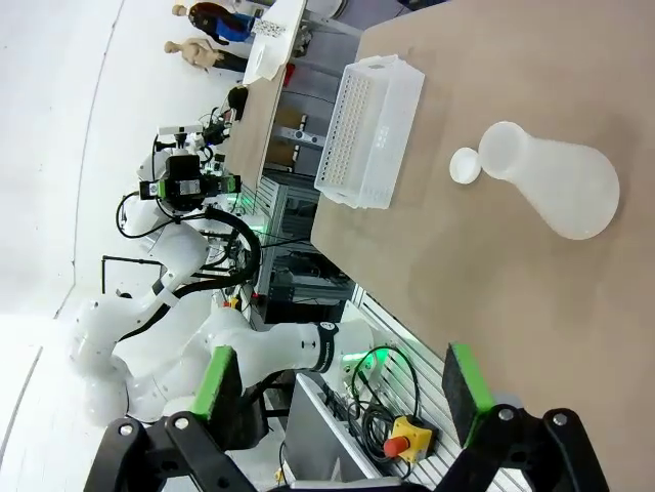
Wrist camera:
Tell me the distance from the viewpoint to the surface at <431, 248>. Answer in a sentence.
The camera sees the surface at <431, 248> at a depth of 57.1 cm.
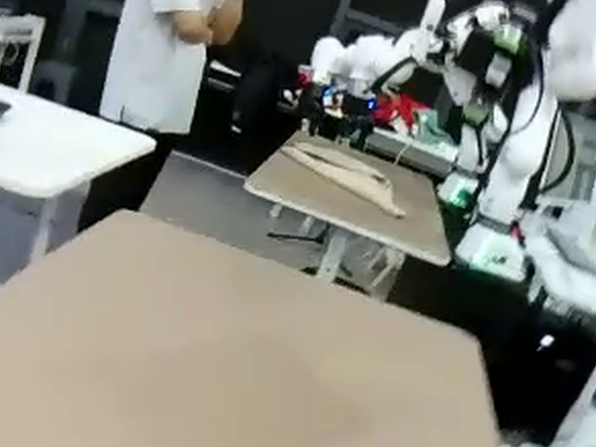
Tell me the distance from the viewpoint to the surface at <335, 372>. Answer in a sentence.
The camera sees the surface at <335, 372> at a depth of 86.3 cm.
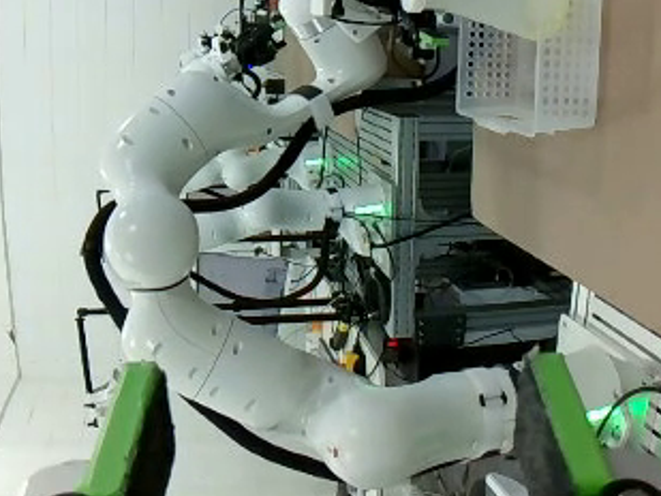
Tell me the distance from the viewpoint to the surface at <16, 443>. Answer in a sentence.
The camera sees the surface at <16, 443> at a depth of 424.8 cm.
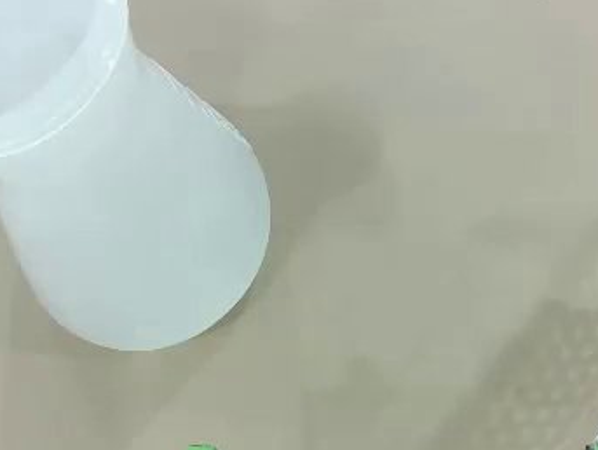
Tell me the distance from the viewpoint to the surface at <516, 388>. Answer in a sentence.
The camera sees the surface at <516, 388> at a depth of 25.9 cm.
